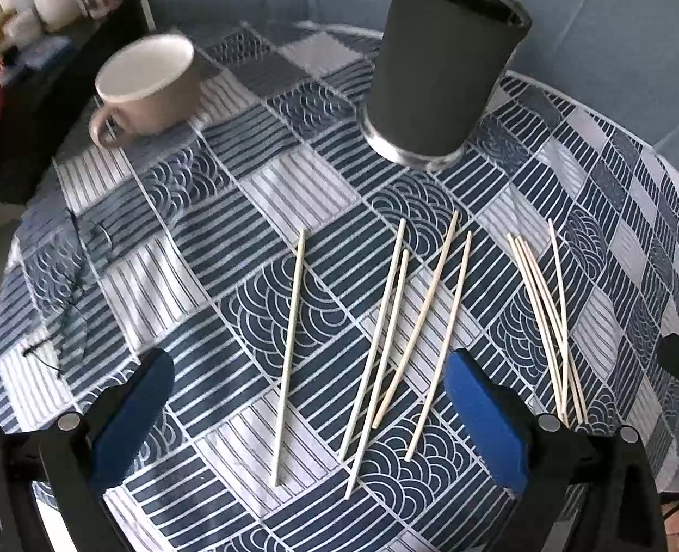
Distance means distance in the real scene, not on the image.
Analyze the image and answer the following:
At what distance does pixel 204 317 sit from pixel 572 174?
44.0 centimetres

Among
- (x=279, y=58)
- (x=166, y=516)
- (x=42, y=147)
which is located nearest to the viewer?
(x=166, y=516)

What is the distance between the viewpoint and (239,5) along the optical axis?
1.073ft

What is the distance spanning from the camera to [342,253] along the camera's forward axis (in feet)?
0.860

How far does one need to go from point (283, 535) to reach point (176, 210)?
27.1 cm

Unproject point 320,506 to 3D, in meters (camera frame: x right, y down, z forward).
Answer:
(-0.009, 0.164, 0.198)

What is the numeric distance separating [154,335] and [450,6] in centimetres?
30.7

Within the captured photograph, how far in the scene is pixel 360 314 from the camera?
248mm

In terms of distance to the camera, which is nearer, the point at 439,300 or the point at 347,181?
the point at 439,300

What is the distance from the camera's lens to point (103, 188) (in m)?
0.251

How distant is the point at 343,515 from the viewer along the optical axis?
19.7 cm

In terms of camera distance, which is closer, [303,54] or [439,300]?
[439,300]

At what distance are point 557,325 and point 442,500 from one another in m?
0.184

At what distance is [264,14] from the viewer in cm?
34.3

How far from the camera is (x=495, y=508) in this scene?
207 mm

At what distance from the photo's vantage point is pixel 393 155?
298mm

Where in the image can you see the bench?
[624, 186]

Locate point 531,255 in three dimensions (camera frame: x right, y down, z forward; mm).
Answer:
(184, -17, 284)

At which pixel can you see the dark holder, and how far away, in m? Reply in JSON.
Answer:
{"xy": [439, 72], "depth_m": 0.204}
